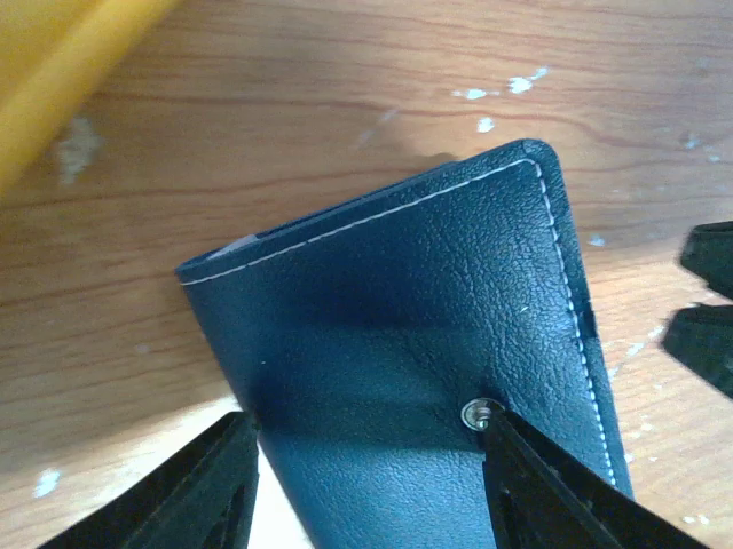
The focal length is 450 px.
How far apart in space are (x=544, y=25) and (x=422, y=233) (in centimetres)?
8.5

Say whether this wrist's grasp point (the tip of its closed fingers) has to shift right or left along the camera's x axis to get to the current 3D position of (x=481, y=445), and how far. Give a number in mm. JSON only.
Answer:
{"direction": "right", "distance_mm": 26}

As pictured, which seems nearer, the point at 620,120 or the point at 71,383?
the point at 71,383

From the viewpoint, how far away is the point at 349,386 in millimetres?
97

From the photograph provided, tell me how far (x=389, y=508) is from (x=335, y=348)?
1.68 inches

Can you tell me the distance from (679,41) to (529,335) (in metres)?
0.130

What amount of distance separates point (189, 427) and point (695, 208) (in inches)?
7.55

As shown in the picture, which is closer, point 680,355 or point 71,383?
point 71,383

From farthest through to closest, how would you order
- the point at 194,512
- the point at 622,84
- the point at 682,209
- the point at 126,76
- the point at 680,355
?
the point at 682,209 > the point at 622,84 > the point at 680,355 > the point at 126,76 > the point at 194,512

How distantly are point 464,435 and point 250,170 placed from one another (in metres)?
0.078

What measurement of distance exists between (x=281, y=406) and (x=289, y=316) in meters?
0.021

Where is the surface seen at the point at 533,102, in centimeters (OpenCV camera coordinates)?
(5.1, -5.2, 13.2)

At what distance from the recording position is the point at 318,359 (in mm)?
95

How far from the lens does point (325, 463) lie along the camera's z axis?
0.332ft

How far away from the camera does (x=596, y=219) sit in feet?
0.491

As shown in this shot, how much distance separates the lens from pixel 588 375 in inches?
4.07

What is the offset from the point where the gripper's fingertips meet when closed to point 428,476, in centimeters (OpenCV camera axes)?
(1.4, 1.2, 0.9)

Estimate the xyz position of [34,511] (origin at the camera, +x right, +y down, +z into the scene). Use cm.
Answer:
(-7.1, 5.1, 9.6)

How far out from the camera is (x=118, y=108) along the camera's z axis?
0.091m

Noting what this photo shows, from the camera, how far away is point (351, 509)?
0.105 meters

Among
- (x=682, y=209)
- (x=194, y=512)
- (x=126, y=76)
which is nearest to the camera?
(x=194, y=512)

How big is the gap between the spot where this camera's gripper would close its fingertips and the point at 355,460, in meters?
0.010

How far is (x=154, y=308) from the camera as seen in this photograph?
0.100 metres

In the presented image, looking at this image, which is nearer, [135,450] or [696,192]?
[135,450]

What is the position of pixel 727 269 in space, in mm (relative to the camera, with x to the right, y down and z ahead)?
(107, -2, 130)

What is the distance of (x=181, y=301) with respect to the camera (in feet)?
0.333

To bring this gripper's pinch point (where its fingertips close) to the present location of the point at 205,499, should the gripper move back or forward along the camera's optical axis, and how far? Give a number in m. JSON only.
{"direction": "back", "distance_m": 0.024}
